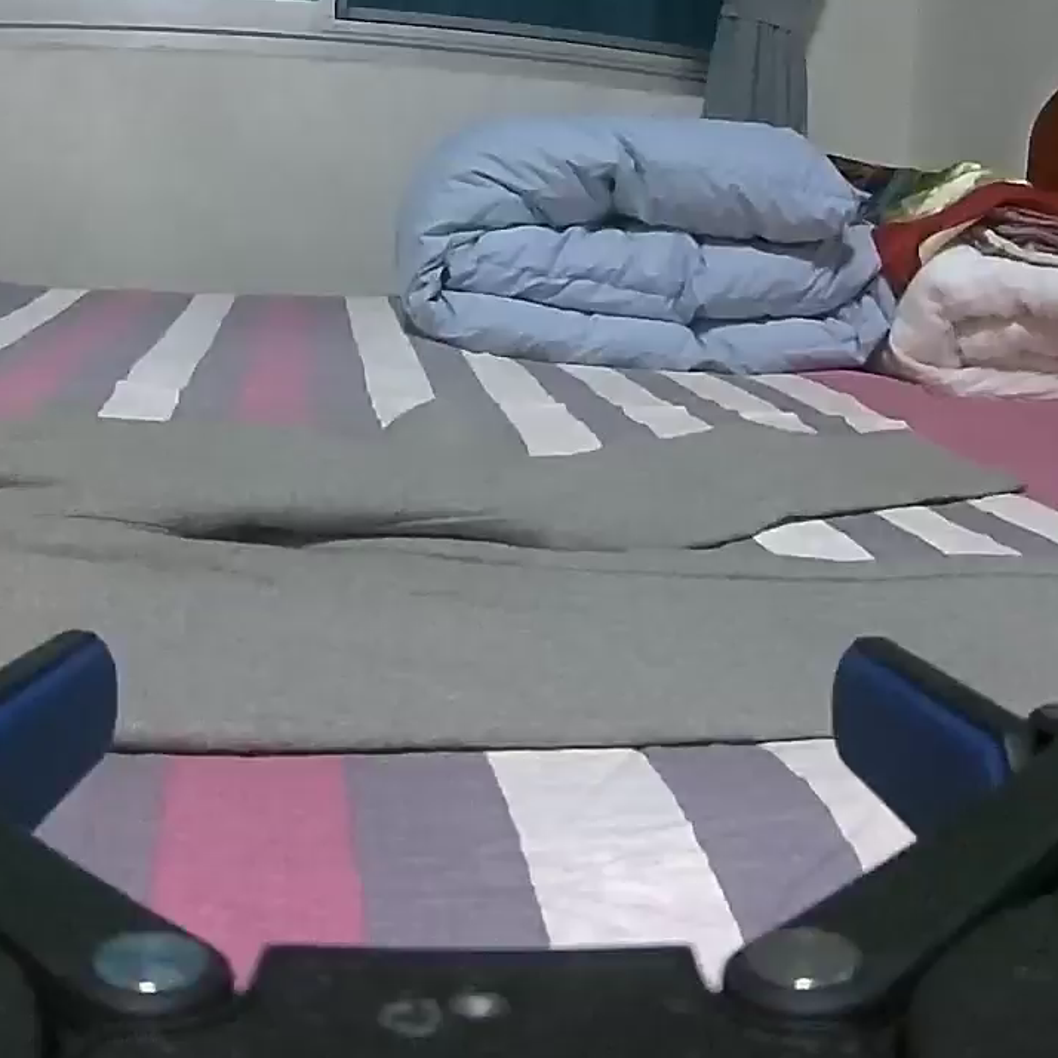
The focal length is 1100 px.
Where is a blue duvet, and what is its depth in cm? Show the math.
Position in the image: (618, 243)
Opposite edges: (401, 230), (874, 254)
Apparent span = √((874 − 401)² + (254 − 230)²) = 474 px
Actual span ≈ 53.1 cm
Depth = focal length × actual span ÷ apparent span = 1100 × 53.1 ÷ 474 = 123.2 cm
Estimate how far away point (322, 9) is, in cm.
190.9
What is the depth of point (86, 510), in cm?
51.9
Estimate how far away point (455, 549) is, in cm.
53.5
